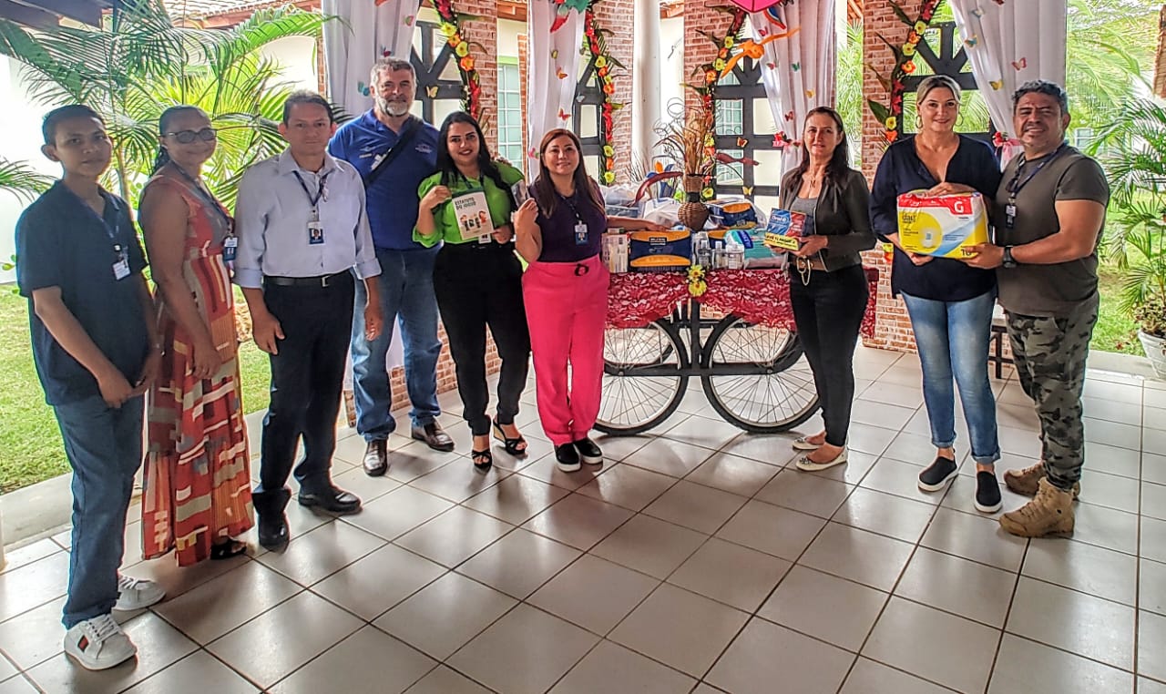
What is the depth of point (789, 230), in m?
3.436
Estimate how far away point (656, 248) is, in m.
3.865
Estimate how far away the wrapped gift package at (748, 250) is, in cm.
389.6
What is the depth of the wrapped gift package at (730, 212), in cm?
409.4
